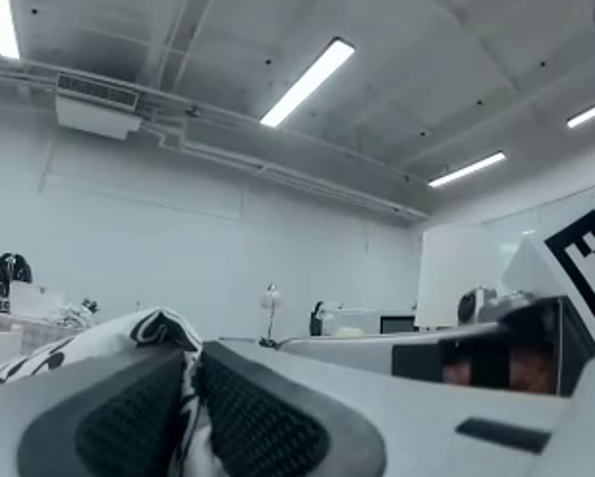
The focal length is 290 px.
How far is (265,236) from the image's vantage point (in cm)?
415.2

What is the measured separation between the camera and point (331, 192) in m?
4.719

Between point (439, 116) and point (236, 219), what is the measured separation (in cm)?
352.1

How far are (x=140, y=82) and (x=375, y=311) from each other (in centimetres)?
334.6

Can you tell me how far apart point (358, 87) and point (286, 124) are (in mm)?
1190

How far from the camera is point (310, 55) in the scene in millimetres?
3048

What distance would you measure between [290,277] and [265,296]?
2.526 m

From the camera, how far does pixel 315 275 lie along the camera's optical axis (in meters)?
4.585

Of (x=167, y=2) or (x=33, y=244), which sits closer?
(x=167, y=2)

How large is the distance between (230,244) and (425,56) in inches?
133.63

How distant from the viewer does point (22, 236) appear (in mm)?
2182

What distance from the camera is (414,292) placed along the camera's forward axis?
619.4cm

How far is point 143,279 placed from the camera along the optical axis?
3.019 meters

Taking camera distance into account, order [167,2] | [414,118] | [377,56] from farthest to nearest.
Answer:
[414,118] → [377,56] → [167,2]

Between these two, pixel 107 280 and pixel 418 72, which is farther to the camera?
pixel 418 72

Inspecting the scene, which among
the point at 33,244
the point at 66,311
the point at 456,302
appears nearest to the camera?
the point at 456,302

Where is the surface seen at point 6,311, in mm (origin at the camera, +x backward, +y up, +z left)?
(-1160, -519, 1677)

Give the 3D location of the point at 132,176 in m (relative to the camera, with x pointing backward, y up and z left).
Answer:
(-3.097, 0.753, 1.986)

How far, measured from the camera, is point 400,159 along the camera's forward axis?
5565mm

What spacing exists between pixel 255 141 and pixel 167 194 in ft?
5.149

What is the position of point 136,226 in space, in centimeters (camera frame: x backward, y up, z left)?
(-304.5, 11.0, 186.5)

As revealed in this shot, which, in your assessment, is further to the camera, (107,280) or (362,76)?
(362,76)

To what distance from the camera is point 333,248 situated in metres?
4.922
